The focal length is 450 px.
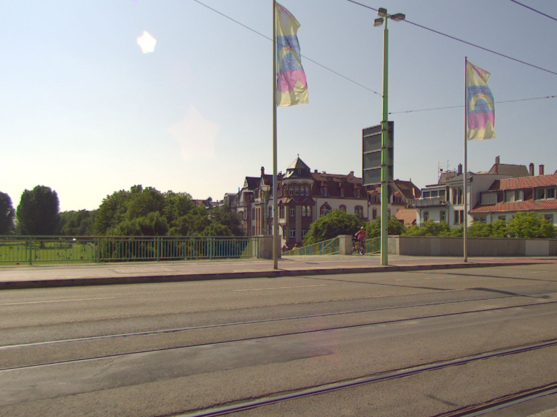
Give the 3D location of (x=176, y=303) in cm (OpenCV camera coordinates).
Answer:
(-201, 181, 893)

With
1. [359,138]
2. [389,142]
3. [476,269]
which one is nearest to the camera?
[476,269]

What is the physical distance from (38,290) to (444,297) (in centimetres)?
958

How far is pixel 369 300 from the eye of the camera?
29.6 ft

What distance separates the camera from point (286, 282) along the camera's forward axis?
12.8 m

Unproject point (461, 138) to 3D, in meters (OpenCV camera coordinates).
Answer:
(9.18, -3.36, 23.01)

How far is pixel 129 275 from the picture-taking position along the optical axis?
13.7 m

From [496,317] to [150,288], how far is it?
311 inches

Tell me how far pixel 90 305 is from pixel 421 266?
14817mm

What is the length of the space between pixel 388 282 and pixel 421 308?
4966 mm

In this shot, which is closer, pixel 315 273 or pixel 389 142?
pixel 315 273

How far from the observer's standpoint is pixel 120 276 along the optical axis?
13.6 metres

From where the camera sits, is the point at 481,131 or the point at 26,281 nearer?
the point at 26,281

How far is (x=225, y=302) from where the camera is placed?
935cm

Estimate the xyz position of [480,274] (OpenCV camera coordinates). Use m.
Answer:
(6.89, 2.19, 15.49)

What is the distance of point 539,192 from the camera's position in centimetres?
5494

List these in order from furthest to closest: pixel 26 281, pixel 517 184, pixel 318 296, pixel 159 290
pixel 517 184 → pixel 26 281 → pixel 159 290 → pixel 318 296

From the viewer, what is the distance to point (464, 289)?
10913 mm

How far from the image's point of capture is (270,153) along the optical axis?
17.2 metres

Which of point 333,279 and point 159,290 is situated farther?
point 333,279

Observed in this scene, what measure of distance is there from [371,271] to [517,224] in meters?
28.1

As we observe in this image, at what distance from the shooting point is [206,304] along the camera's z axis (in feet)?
29.2

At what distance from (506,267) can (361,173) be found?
7371mm
